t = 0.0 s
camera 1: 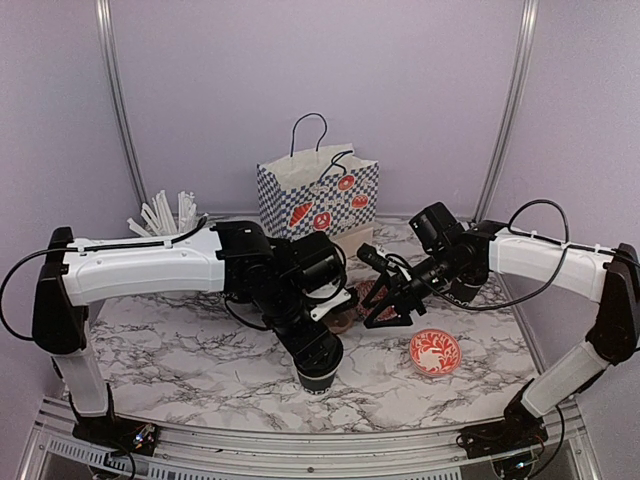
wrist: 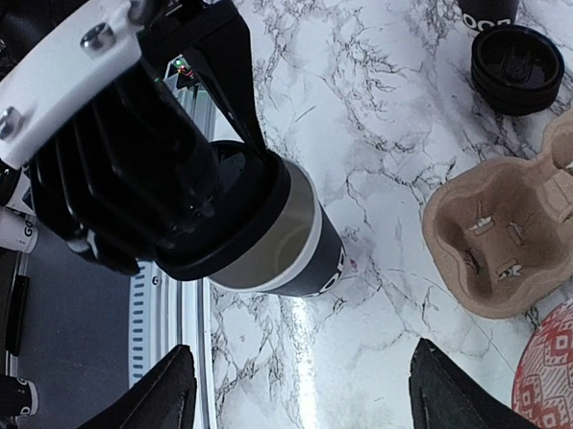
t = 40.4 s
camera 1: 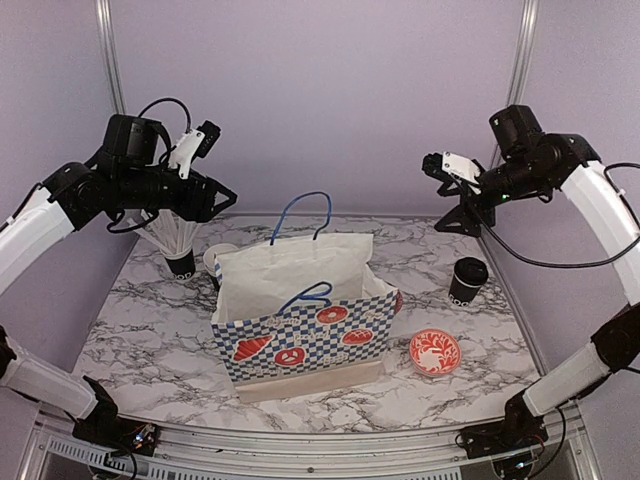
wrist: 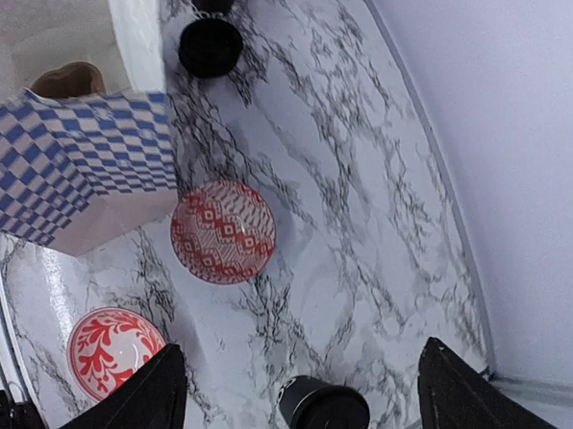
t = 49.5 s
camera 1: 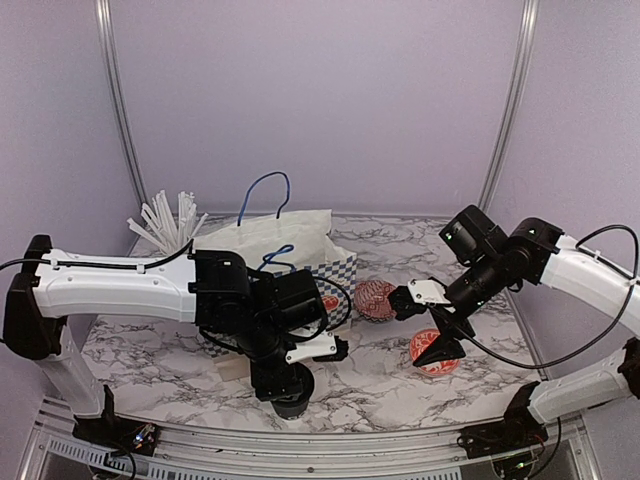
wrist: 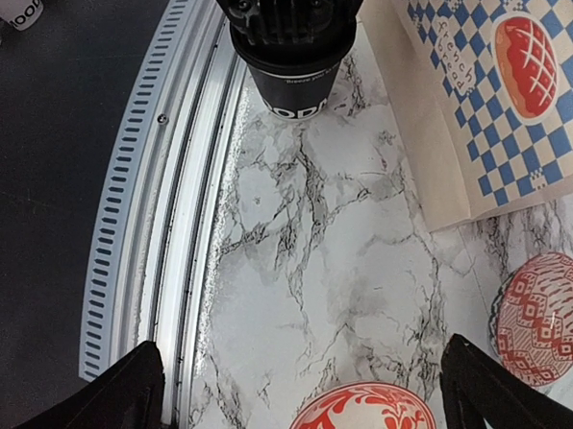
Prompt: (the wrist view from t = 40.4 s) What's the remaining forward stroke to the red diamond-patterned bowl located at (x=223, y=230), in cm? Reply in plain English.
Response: Measured along the approach axis, the fingertips are short of the red diamond-patterned bowl located at (x=223, y=230) by 28.1 cm.

